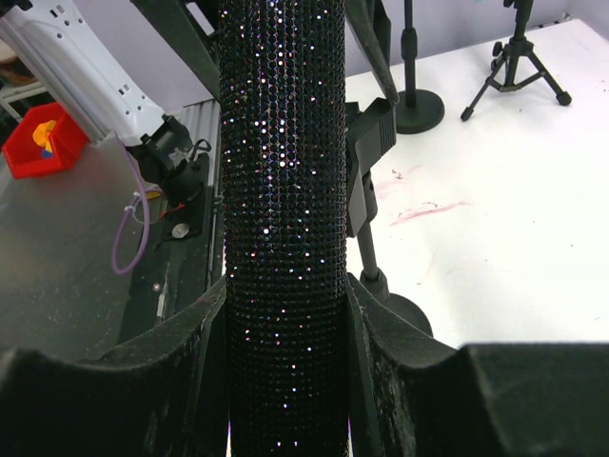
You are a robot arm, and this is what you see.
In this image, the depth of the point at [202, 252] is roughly 57.5 centimeters.
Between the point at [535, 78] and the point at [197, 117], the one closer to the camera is the point at [535, 78].
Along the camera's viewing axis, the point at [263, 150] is 9.8 centimeters out.
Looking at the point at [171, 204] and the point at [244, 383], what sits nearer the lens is the point at [244, 383].
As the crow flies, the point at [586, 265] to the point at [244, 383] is 47.3 centimeters.
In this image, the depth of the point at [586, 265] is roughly 42.9 centimeters.
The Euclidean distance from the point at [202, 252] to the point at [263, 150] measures 50.3 centimeters.
